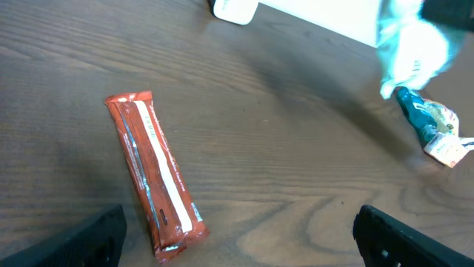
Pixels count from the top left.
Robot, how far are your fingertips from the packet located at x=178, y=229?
5.3 inches
